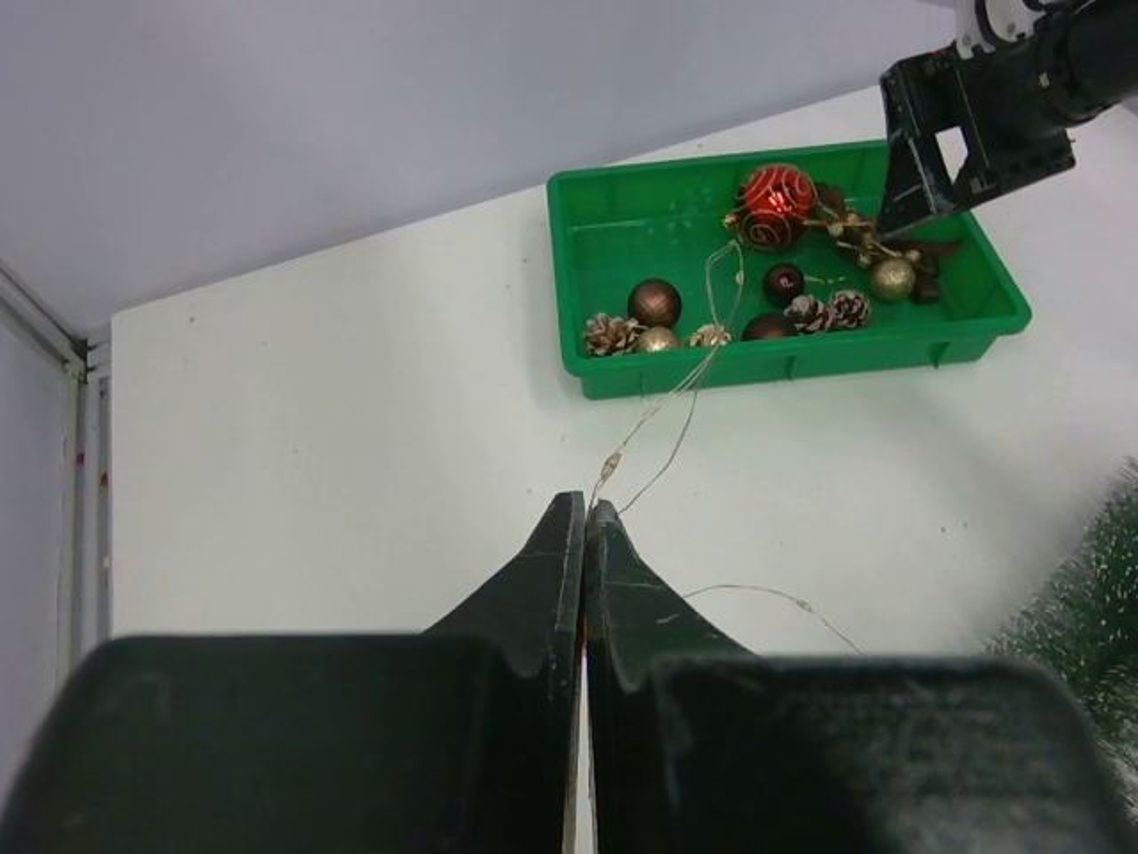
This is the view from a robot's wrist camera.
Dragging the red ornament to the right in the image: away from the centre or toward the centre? Away from the centre.
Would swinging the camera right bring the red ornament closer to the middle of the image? Yes.
